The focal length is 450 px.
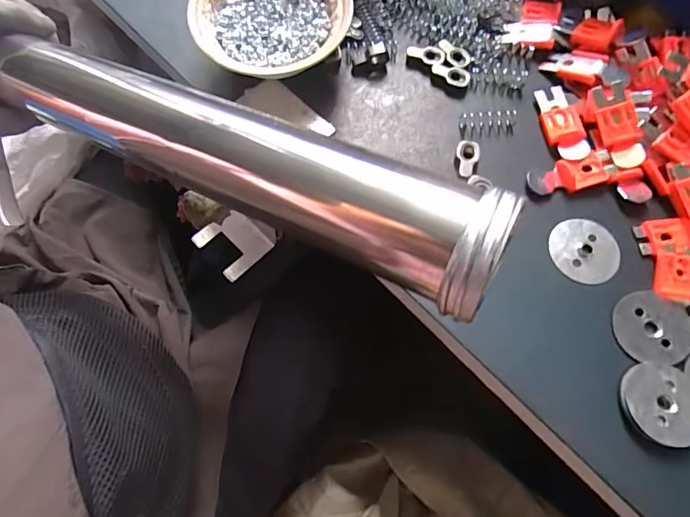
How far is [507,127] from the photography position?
34.9 cm

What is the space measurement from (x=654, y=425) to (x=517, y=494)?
0.929 feet

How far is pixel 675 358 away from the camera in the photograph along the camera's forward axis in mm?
303

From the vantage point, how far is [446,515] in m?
0.527

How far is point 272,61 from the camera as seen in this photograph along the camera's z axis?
0.339 m

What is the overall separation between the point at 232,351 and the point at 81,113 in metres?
0.240

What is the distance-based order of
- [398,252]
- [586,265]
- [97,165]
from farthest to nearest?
[97,165], [586,265], [398,252]

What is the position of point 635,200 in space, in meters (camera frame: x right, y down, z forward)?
(0.204, -0.042, 0.332)

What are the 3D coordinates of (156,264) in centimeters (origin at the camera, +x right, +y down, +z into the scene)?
(-21.7, 0.6, 50.2)

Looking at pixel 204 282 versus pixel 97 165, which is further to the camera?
pixel 204 282

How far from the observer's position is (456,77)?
359 millimetres

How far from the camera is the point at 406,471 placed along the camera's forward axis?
0.543 meters

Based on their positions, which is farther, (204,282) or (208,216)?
(204,282)

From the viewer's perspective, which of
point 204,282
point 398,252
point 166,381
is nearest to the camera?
point 398,252

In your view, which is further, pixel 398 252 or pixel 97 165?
pixel 97 165

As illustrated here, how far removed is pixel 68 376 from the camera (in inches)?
11.83

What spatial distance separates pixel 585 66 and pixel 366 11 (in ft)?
0.589

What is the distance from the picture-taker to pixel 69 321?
335 millimetres

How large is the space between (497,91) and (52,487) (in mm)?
392

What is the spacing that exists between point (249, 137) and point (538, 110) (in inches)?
9.69

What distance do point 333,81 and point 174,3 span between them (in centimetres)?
16.5

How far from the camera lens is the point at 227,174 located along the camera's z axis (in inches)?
8.82

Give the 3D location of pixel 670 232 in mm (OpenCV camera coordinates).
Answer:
(221, -19, 325)
